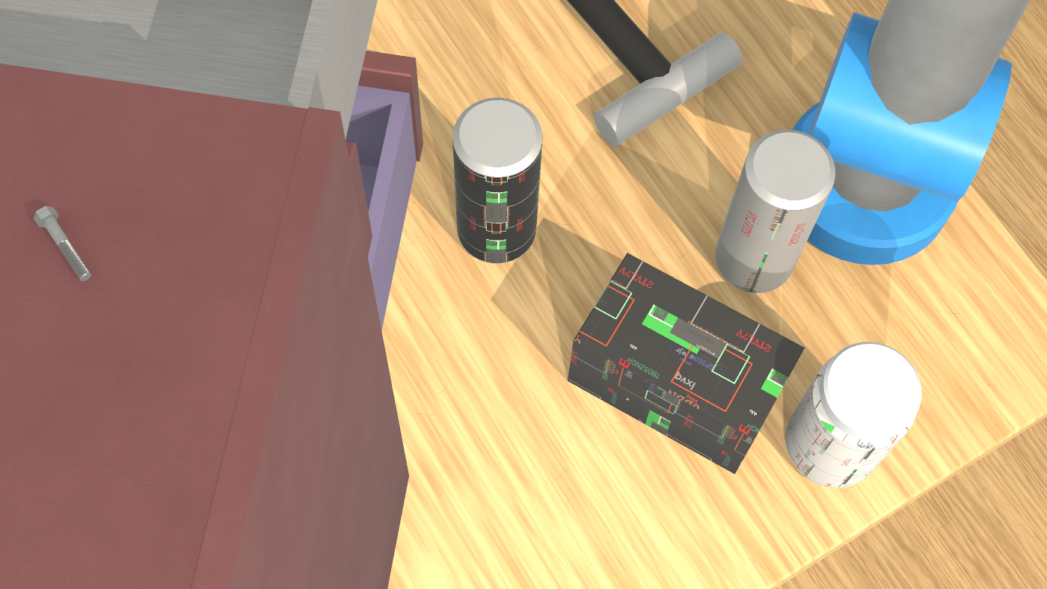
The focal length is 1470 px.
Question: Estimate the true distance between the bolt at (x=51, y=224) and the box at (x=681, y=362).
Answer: roughly 47.3 cm

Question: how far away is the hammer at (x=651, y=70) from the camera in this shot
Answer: roughly 101.0 cm

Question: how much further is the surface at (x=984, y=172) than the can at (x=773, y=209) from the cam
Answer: roughly 89.3 cm

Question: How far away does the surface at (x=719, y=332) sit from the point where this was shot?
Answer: roughly 88.2 cm

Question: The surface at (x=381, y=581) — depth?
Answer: roughly 85.1 cm

